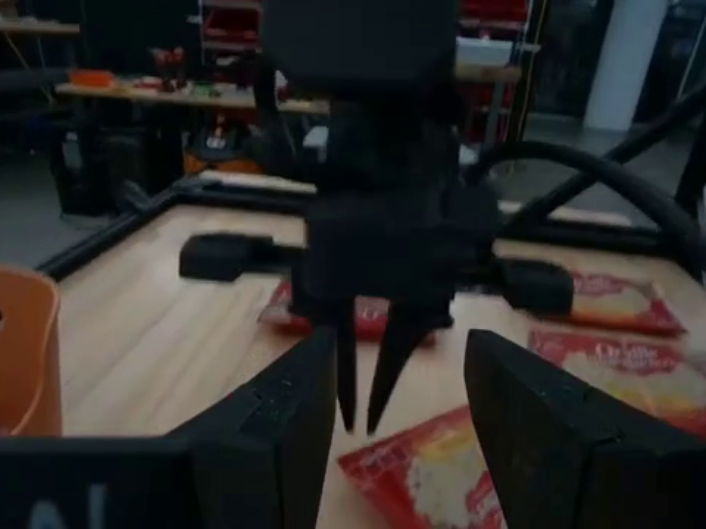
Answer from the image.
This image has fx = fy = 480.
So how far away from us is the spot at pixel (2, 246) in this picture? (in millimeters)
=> around 2554 mm
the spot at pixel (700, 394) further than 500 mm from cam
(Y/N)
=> N
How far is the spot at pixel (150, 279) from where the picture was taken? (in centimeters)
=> around 51.1 cm
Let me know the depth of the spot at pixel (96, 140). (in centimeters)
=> around 284.0 cm
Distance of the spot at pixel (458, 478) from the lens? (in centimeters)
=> around 29.2 cm
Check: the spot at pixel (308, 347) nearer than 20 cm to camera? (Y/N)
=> Y
